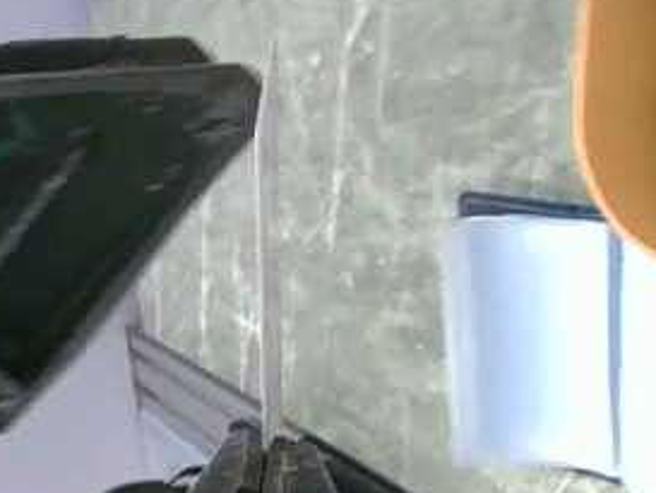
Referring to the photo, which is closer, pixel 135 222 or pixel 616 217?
pixel 135 222

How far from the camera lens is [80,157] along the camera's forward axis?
0.657 ft

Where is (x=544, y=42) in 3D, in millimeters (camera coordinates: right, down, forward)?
(76, -71, 374)

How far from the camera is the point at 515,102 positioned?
392mm

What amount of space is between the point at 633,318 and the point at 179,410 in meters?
0.497

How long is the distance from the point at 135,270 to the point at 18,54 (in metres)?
0.079

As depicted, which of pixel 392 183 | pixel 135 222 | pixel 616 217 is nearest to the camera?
pixel 135 222

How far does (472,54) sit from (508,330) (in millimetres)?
108

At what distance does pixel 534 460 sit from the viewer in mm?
395

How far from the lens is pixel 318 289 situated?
557mm

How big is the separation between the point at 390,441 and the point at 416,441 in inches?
0.97

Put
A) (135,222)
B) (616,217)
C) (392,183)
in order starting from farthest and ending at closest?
(392,183), (616,217), (135,222)

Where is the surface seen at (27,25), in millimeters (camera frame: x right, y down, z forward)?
(-217, -158, 762)

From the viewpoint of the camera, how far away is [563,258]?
1.207ft

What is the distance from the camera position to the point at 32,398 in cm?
20.0

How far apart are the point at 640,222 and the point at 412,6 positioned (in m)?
0.173

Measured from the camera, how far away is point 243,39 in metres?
0.570

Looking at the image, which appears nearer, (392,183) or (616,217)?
(616,217)

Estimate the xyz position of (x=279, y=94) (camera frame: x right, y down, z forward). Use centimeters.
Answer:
(-2.5, -7.7, 54.7)

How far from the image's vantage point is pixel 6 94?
0.192m

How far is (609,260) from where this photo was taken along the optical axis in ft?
1.153

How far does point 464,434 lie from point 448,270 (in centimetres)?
6.4
